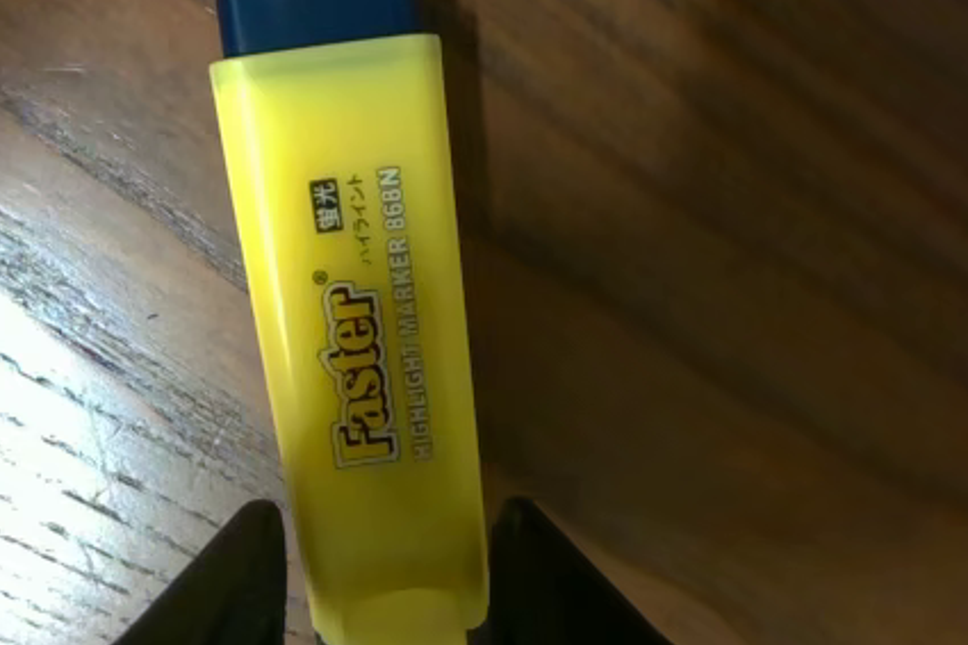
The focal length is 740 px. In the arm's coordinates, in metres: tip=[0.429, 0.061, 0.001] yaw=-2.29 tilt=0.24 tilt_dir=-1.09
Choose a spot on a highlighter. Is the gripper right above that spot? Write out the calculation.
Highlighter: pixel (329, 71)
Where the gripper would land: (378, 557)
Error right in the picture ~ -0.005 m
Error up in the picture ~ 0.059 m
Picture right, in the arm's axes = (cos(yaw), sin(yaw)) = (cos(-2.29), sin(-2.29)) = (-0.659, -0.752)
Picture up, in the arm's axes = (-sin(yaw), cos(yaw)) = (0.752, -0.659)
Move = error right * picture right + error up * picture up = -0.005 * (-0.659, -0.752) + 0.059 * (0.752, -0.659) = (0.048, -0.035) m
New position = tip + move = (0.429, 0.061) + (0.048, -0.035) = (0.477, 0.026) m
Length of the move = sqrt(0.048**2 + (-0.035)**2) = 0.059 m
Lined up (within 0.02 m)? 0.059 >= 0.02, so no
